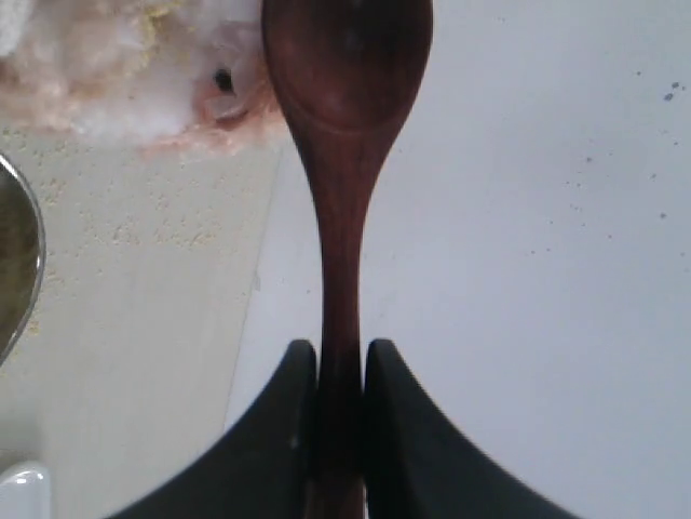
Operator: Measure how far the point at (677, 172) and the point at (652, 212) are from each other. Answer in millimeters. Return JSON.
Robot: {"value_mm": 35}
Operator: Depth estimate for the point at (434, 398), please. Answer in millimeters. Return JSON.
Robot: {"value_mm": 530}
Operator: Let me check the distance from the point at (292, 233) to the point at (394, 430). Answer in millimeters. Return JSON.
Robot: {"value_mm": 486}
